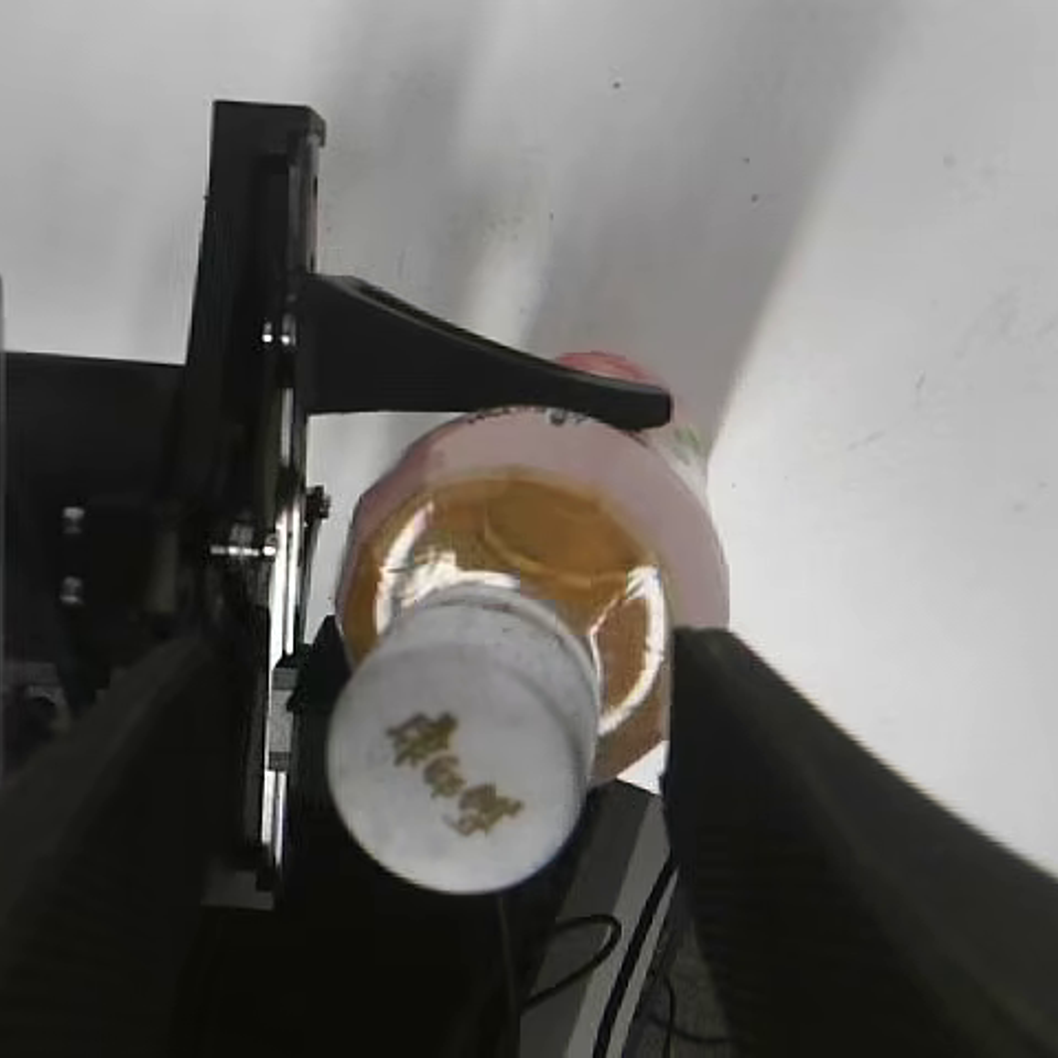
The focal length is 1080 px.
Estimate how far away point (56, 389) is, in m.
0.181
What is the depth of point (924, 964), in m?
0.063
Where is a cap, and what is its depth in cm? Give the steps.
Pixel: (463, 746)
Edge pixels: (388, 868), (553, 613)
Span in pixels = √((553 − 388)² + (868 − 613)²) = 304 px
Actual span ≈ 3.2 cm
Depth = focal length × actual span / span in pixels = 1080 × 3.2 / 304 = 11.4 cm
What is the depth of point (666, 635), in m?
0.144
